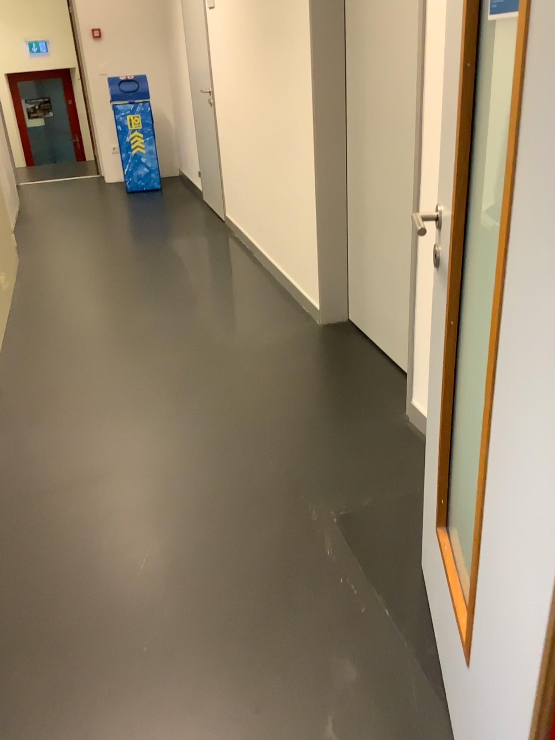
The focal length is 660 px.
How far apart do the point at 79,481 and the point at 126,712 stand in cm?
97

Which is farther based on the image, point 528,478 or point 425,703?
point 425,703

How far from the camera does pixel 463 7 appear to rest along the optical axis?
109cm

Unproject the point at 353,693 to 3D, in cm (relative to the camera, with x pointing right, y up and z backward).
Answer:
(18, -75, -154)

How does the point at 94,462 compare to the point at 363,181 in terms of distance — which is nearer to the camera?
the point at 94,462

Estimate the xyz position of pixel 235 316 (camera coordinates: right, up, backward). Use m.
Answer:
(-0.23, 0.30, -3.66)

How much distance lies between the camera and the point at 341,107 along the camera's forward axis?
303 cm

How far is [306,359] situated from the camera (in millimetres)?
3122

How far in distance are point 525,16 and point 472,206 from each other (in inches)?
18.9

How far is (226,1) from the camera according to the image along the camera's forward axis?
4.27m

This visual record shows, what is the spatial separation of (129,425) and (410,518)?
120 centimetres

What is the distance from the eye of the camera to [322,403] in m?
2.74

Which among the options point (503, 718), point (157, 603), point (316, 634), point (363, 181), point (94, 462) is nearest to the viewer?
point (503, 718)

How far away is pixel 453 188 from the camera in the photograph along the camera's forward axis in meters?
1.26

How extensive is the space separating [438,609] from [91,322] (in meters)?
2.65

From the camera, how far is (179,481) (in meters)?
2.32

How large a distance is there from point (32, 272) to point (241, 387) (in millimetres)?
2280

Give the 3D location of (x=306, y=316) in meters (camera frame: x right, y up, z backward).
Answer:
(0.16, 0.30, -3.64)

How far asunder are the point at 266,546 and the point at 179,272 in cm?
273

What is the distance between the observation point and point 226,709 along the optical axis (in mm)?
1529

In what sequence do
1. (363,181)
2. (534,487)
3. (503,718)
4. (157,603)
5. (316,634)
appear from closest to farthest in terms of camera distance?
(534,487)
(503,718)
(316,634)
(157,603)
(363,181)

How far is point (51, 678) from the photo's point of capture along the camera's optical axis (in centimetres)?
163

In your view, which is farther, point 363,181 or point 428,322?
point 363,181
